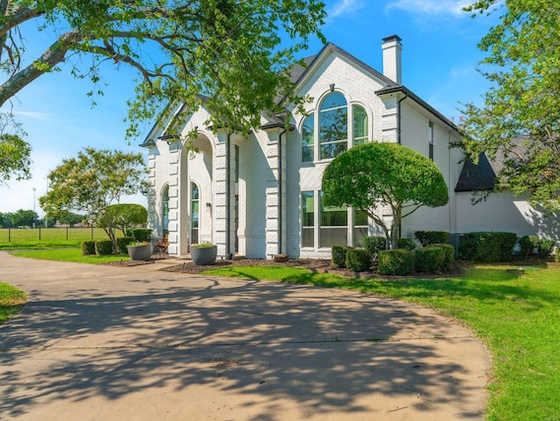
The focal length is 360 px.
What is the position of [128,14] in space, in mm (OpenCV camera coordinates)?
(-2917, -3775, 7081)

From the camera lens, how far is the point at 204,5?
8.14 m

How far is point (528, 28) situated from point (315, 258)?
33.2 feet

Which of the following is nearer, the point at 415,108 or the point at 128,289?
the point at 128,289

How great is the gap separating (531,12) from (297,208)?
9888 mm

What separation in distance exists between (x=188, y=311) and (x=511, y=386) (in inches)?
217

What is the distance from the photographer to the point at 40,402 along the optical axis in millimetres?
3655

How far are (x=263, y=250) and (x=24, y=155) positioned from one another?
79.6ft

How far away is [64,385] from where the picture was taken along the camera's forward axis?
13.2 feet

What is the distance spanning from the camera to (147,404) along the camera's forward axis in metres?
3.52

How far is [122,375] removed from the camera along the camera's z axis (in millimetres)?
4218

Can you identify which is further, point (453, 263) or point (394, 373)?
point (453, 263)

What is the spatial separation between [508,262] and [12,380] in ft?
51.0

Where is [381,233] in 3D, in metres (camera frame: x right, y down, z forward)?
(3.78, 0.84, 13.50)

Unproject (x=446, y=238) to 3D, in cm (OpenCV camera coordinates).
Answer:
(669, 111, 1450)

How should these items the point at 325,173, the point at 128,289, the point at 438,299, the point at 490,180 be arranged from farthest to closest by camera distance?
1. the point at 490,180
2. the point at 325,173
3. the point at 128,289
4. the point at 438,299

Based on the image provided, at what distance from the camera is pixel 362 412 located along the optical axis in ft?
10.7

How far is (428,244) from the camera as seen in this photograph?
14.2 meters

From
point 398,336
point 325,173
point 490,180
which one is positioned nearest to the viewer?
point 398,336

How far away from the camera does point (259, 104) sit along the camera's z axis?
9.79 meters

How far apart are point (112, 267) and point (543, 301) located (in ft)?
46.9

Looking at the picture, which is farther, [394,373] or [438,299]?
[438,299]

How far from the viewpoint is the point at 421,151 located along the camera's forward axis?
600 inches
